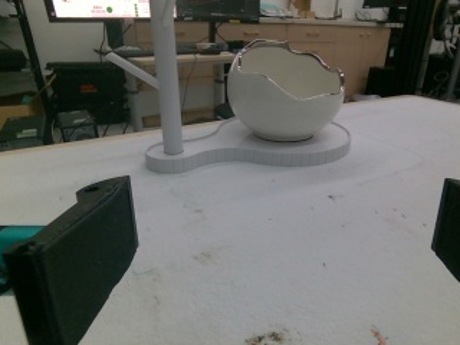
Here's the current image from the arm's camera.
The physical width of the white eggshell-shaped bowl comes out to 4.9 in.
